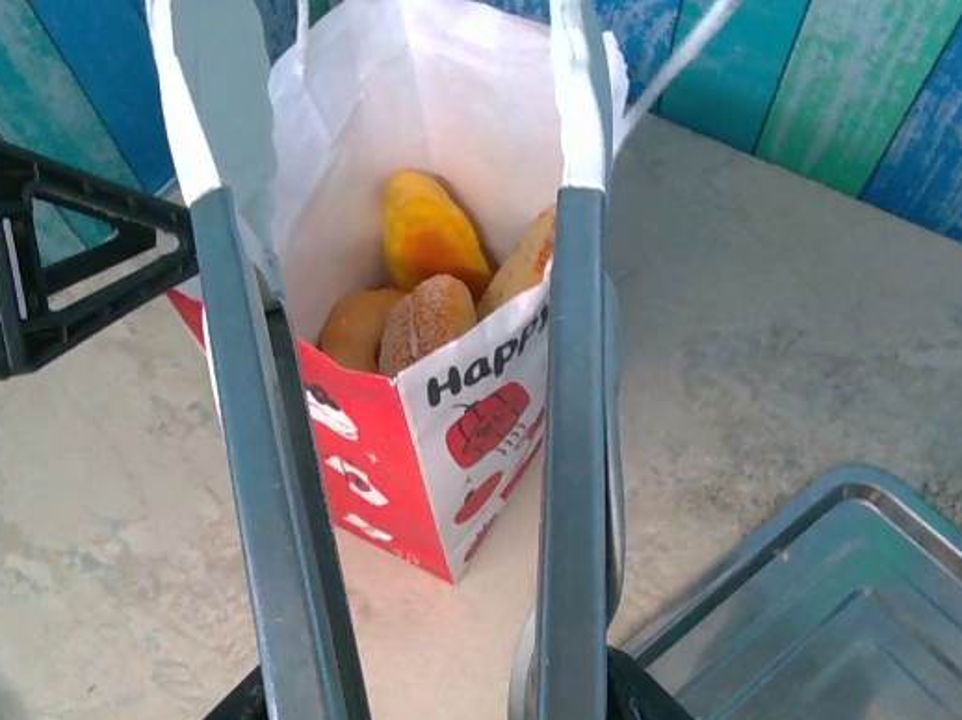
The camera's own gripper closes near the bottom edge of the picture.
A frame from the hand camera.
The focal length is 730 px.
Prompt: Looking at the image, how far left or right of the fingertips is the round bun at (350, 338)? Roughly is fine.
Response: 56mm left

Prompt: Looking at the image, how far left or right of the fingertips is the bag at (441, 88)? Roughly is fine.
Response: 3mm left

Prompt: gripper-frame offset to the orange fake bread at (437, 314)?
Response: 5mm left / 52mm down / 320mm forward

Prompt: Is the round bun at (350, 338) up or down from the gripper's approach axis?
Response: down

